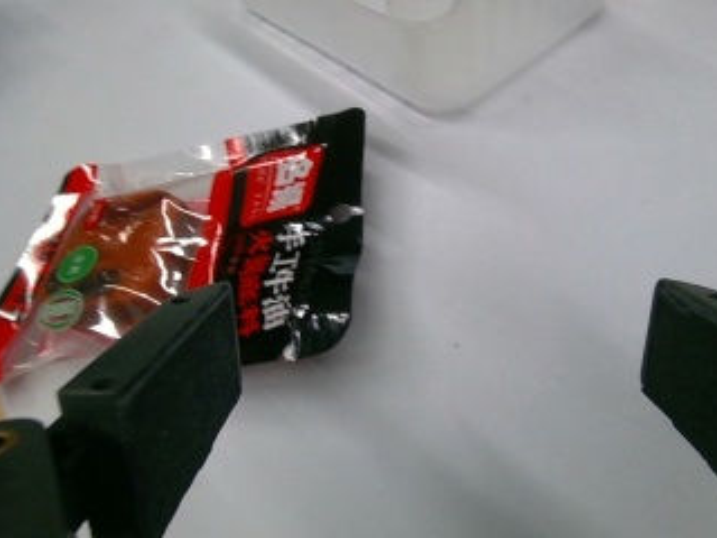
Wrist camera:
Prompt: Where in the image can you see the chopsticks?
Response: Not in the image.

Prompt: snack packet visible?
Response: Yep.

